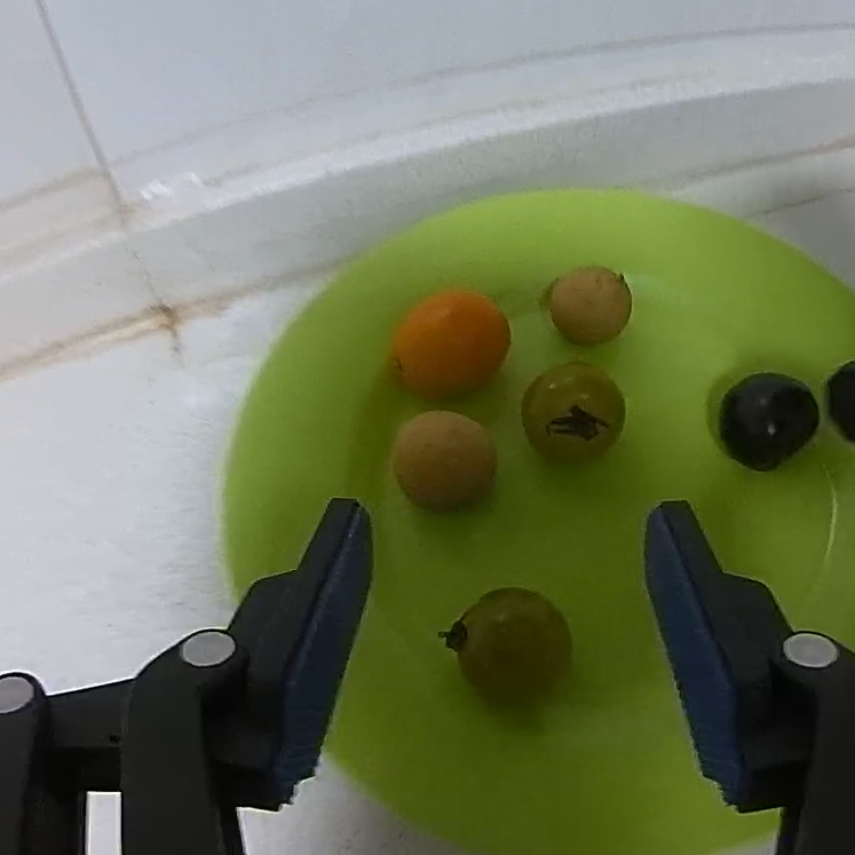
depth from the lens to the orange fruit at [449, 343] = 20.5 cm
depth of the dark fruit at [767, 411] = 19.1 cm
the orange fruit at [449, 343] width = 3.6 cm
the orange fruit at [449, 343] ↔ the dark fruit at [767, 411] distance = 9.4 cm
